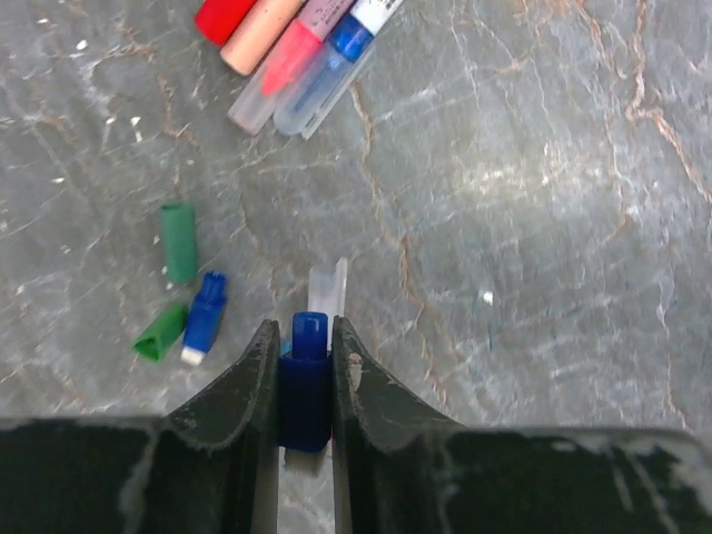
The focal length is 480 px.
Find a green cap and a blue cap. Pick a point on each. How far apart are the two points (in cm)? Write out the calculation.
Green cap: pixel (166, 327), depth ≈ 18.9 cm
Blue cap: pixel (209, 303), depth ≈ 19.4 cm
Difference in the image plane ≈ 1.9 cm
Depth difference = 19.4 − 18.9 = 0.5 cm
Total distance = √(difference in the image plane² + depth difference²) = √(1.9² + 0.5²) = 2.0 cm
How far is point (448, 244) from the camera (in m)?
0.18
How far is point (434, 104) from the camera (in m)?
0.17
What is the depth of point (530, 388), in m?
0.20
